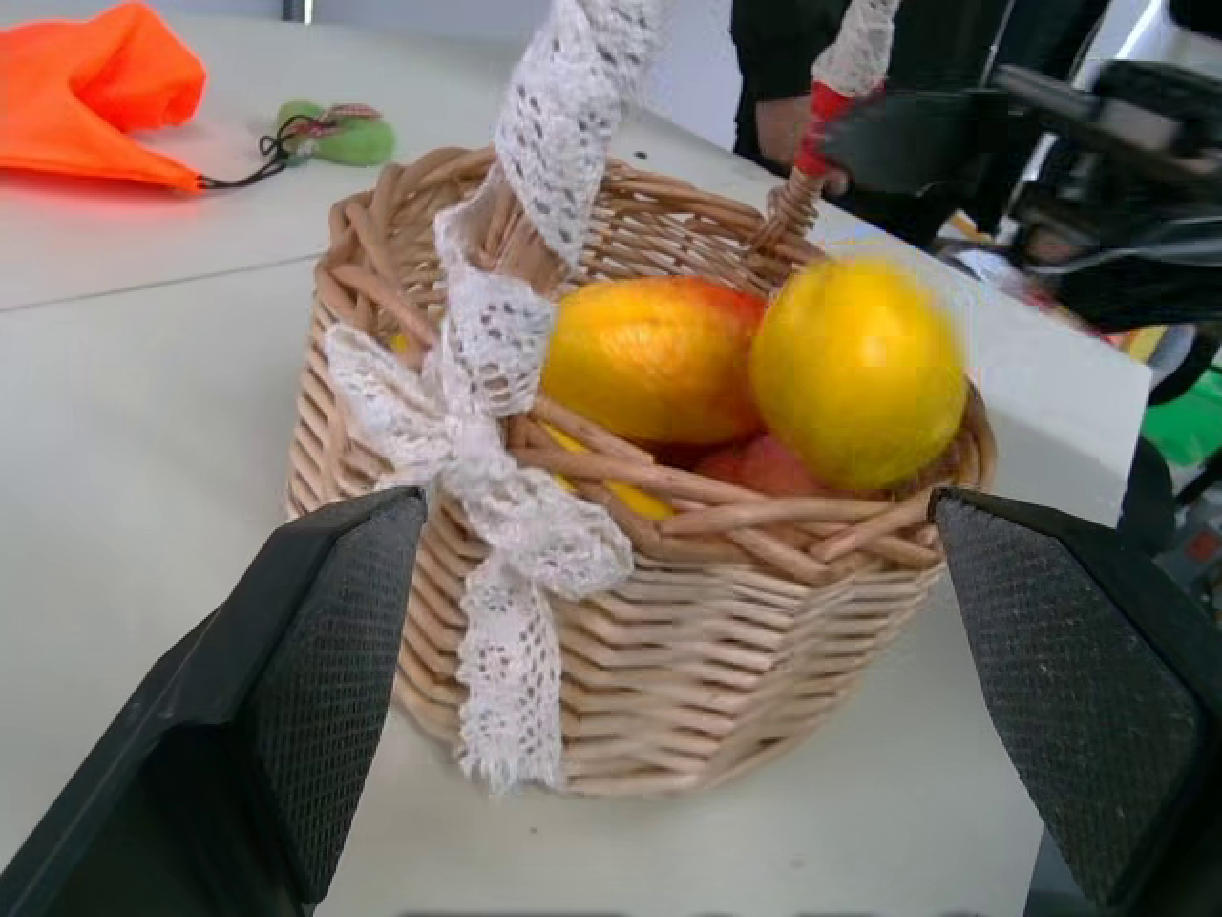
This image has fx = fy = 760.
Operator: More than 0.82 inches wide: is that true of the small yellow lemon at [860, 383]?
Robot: yes
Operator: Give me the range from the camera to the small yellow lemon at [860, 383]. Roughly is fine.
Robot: About 16 centimetres.
